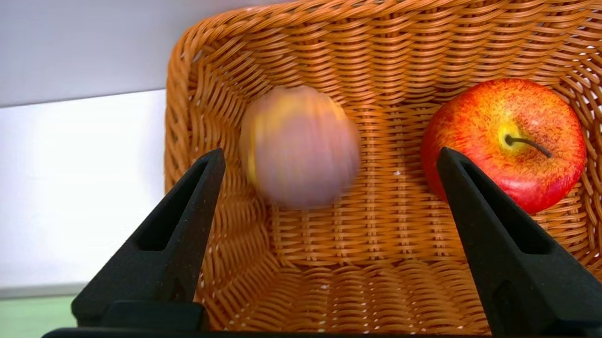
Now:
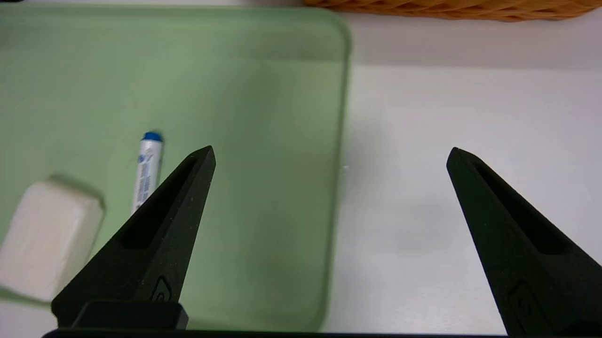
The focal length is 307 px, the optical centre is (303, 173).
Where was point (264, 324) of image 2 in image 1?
out of view
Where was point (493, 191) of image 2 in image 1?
on the gripper
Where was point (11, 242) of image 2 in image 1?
out of view
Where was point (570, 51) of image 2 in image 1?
hidden
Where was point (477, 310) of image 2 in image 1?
out of view
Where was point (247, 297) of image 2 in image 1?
out of view
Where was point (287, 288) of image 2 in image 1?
out of view
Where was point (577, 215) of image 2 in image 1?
out of view
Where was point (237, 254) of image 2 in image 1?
out of view
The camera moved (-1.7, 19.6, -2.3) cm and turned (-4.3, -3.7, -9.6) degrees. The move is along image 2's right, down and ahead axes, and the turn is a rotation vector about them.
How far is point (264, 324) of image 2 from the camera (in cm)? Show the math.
Match in image 1: out of view, so can't triangulate
Depth by eye ≈ 24.0 cm
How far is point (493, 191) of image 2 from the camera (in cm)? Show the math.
Match in image 1: it moves with the camera, so can't triangulate
Depth by eye ≈ 10.2 cm
